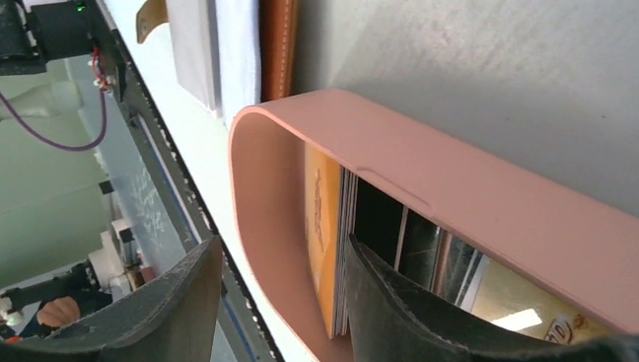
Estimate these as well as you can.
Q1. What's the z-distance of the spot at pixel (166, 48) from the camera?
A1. 34.1 centimetres

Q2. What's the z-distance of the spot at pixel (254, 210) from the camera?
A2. 19.9 centimetres

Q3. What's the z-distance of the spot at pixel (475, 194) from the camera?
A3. 10.9 centimetres

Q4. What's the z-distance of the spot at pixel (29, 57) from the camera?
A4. 45.3 centimetres

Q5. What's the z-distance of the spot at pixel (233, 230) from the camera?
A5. 34.6 centimetres

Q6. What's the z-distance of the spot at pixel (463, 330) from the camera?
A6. 7.4 centimetres

